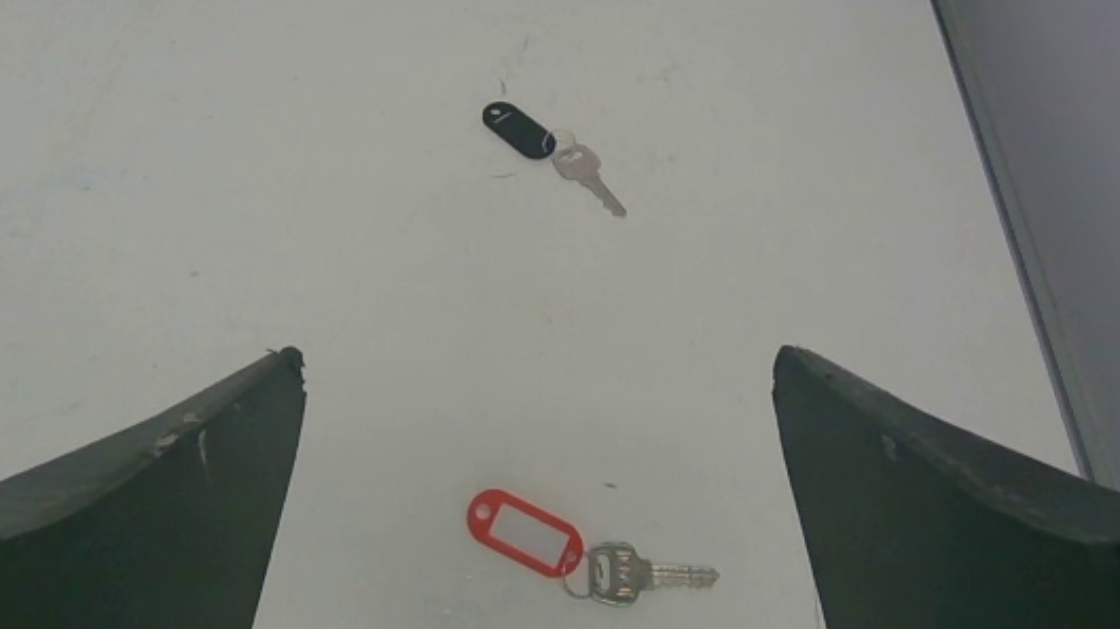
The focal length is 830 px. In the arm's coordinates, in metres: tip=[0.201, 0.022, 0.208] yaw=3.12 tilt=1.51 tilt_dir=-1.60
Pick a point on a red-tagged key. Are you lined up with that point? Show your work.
Red-tagged key: at (507, 524)
Spot straight below the gripper: (476, 627)
Gap right in the picture ≈ 0.010 m
Gap up in the picture ≈ 0.038 m
Picture right, in the arm's axes = (cos(yaw), sin(yaw)) = (cos(3.12), sin(3.12)) = (-1.000, 0.022)
Picture up, in the arm's axes = (-sin(yaw), cos(yaw)) = (-0.022, -1.000)
Move = gap right * picture right + gap up * picture up = 0.010 * (-1.000, 0.022) + 0.038 * (-0.022, -1.000) = (-0.011, -0.038) m
New position = tip + move = (0.201, 0.022) + (-0.011, -0.038) = (0.190, -0.016) m
Distance to move = sqrt((-0.011)^2 + (-0.038)^2) = 0.040 m
Lined up (within 0.02 m)? 0.040 >= 0.02, so no
